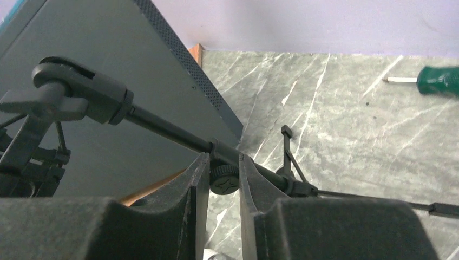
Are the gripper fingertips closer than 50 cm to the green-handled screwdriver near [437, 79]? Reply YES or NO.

YES

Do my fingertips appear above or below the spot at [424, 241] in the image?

above

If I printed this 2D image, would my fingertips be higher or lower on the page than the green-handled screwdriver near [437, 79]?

lower

